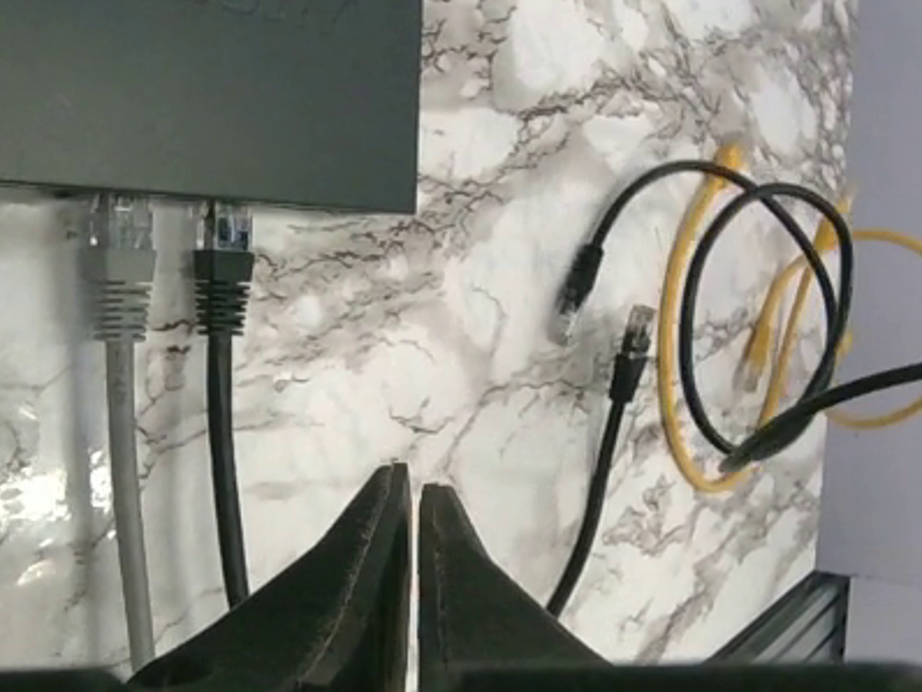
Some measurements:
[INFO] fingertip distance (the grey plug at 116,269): 100 millimeters
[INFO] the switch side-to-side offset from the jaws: Left: 69 millimeters
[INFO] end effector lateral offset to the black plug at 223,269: Left: 51 millimeters
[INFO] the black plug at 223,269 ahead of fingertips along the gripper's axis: 88 millimeters
